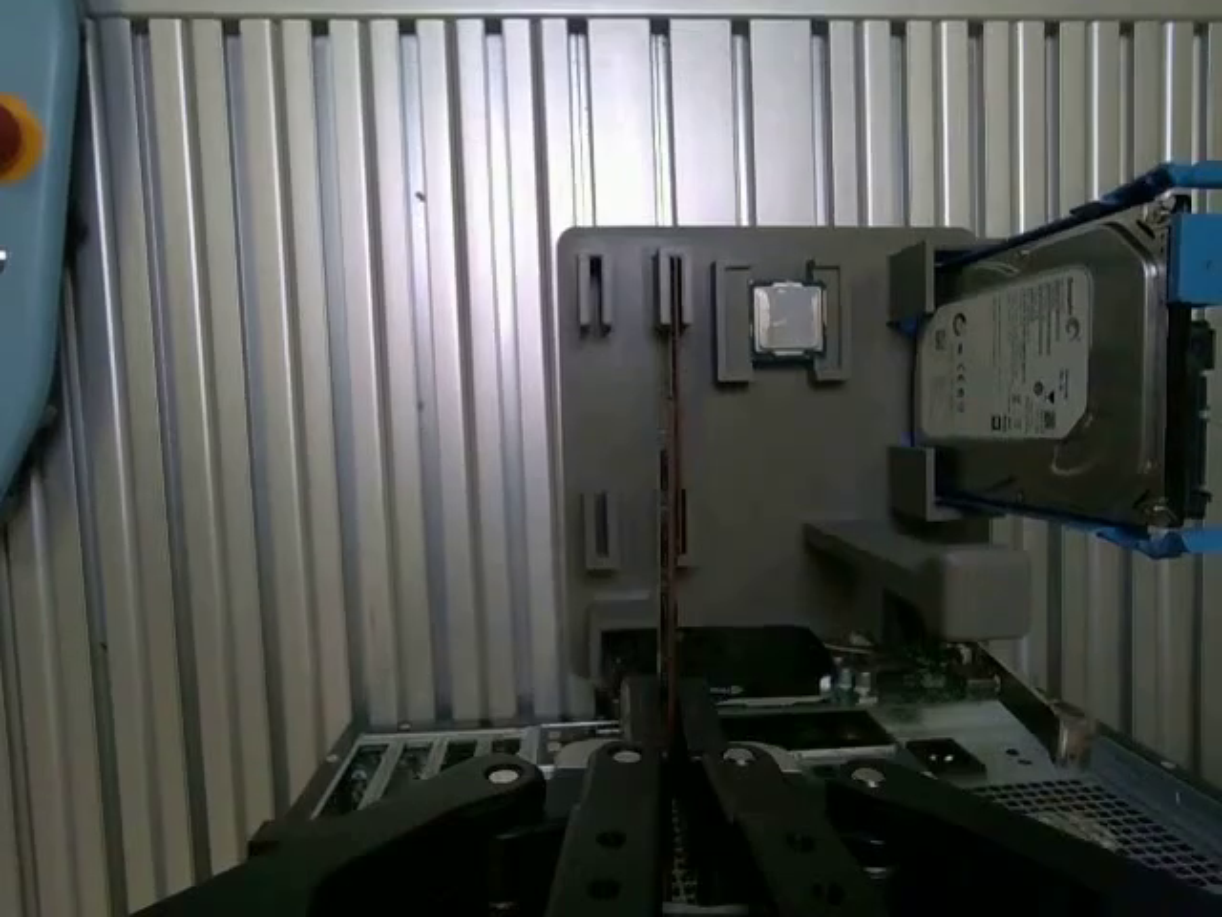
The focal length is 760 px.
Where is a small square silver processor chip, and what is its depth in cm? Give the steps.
Position in the image: (787, 310)
Edge pixels: (788, 283), (788, 360)
Span in pixels = 360 - 283 = 77 px
Actual span ~ 3.5 cm
Depth = focal length * actual span / span in pixels = 760 * 3.5 / 77 = 34.5 cm
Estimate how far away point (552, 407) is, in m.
0.361
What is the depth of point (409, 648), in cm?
36.4
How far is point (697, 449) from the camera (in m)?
0.358
